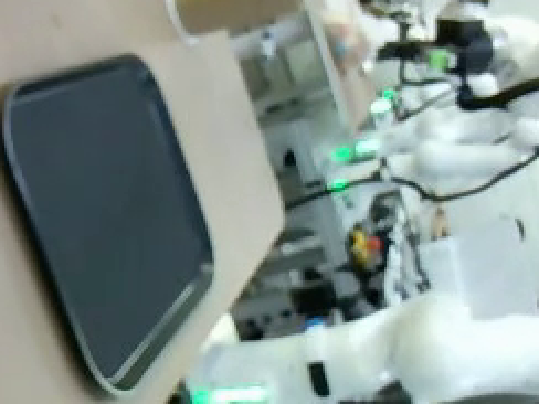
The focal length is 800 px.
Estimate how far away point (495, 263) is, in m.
2.639
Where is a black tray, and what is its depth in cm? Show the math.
Location: (96, 164)
Opposite edges: (63, 73), (160, 351)
Span in pixels = sqrt((160 - 63)^2 + (351 - 73)^2) = 294 px
Actual span: about 26.0 cm
Distance from the camera = focal length * actual span / span in pixels = 800 * 26.0 / 294 = 70.7 cm
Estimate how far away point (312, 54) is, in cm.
281.4
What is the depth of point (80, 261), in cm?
63.8
